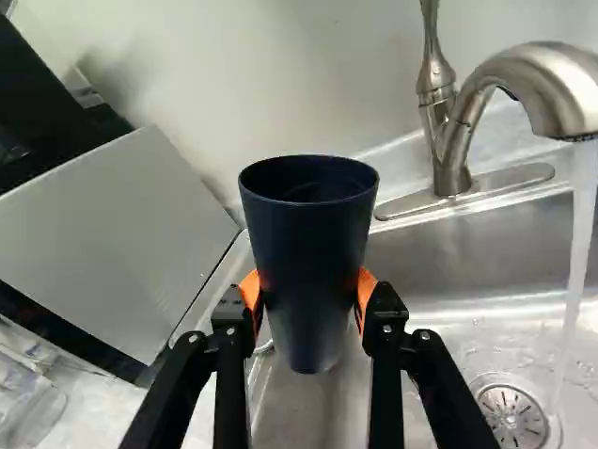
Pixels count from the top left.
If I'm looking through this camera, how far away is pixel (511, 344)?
33.7 cm
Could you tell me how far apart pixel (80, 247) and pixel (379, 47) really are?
54.0 cm
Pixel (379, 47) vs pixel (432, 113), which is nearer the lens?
pixel (432, 113)
